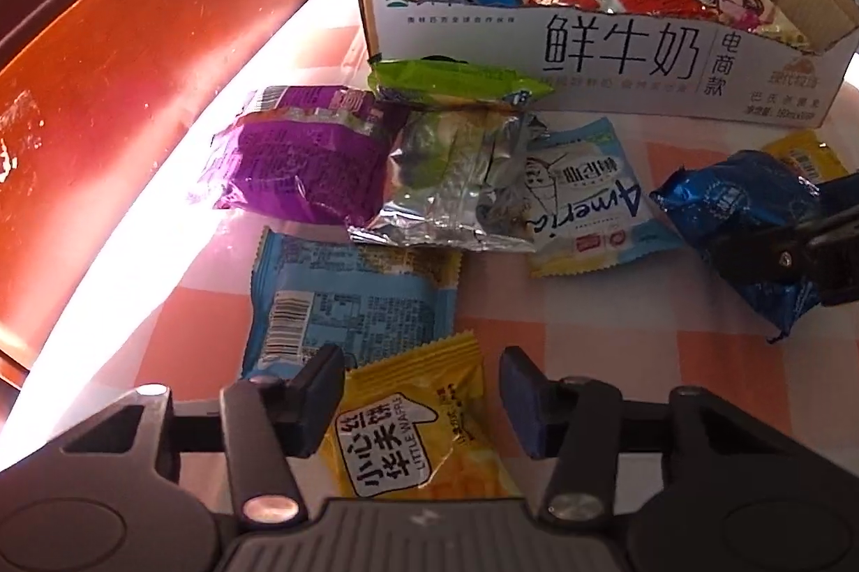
Would sliding the crumpled silver pack at (465, 185) a little leftward in the image bring it nearer to the purple pack at (298, 164)?
Answer: Yes
Copying the photo's arrangement of the dark blue pack at (744, 220) and the light blue pack at (354, 300) onto a shelf, which side would the dark blue pack at (744, 220) occupy, left or right?
Answer: Right
A gripper sweeps horizontally across the image from the left edge to the right edge. Which does it pass first, the crumpled silver pack at (465, 185) or the purple pack at (298, 164)?
Answer: The purple pack
If the dark blue pack at (744, 220) and the white-and-blue pack at (591, 206) were packed in a box in reverse order from how the photo shows them, which side would the dark blue pack at (744, 220) be on, left or right?
Answer: Left
If the carton at (626, 59) were slid sideways to the nearer side edge of the photo, which edge would it reach, left or right?
Answer: Right
